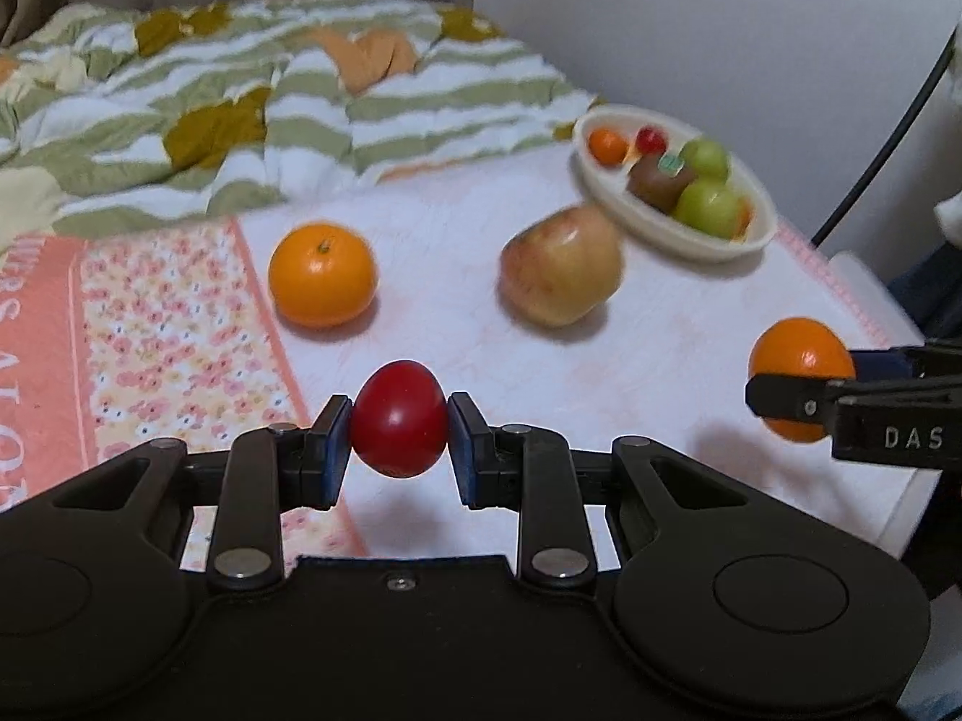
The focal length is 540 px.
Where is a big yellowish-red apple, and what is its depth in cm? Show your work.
Pixel: (561, 265)
Edge pixels: (535, 224), (589, 313)
Apparent span = √((589 - 535)² + (313 - 224)²) = 104 px
Real span ≈ 5.8 cm
Distance from the camera = focal length · real span / apparent span = 540 · 5.8 / 104 = 30.1 cm
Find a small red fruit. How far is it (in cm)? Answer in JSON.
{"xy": [400, 420], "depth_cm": 13.7}
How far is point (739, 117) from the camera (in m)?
0.837
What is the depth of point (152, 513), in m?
0.072
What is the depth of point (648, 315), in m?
0.336
